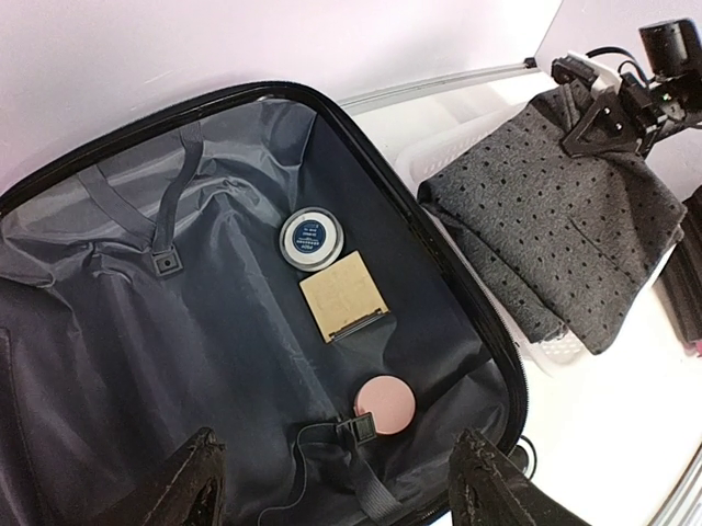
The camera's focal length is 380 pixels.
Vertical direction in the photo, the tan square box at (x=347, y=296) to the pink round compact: down.
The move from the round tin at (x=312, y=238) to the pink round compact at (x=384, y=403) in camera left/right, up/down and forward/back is 0.067m to the right, 0.149m down and 0.053m back.
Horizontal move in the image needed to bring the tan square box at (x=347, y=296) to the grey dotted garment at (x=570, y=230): right.
